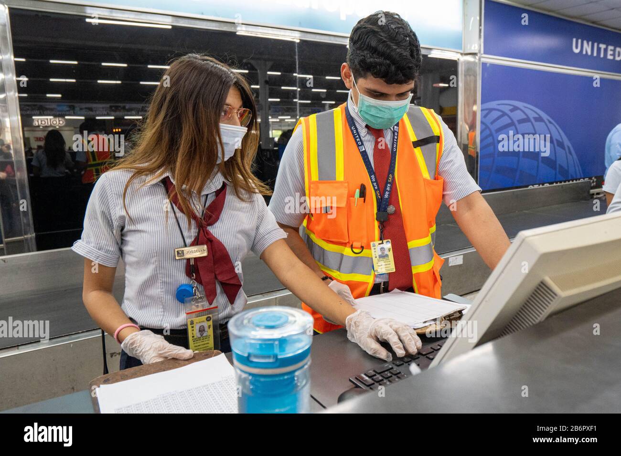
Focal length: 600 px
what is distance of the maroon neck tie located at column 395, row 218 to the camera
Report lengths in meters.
1.54 metres
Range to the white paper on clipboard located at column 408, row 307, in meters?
1.38 metres
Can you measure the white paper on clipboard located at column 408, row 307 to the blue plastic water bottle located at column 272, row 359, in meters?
0.70 metres
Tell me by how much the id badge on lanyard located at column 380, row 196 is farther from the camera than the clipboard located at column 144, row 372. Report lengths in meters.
0.42 metres
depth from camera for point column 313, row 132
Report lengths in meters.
1.59 metres
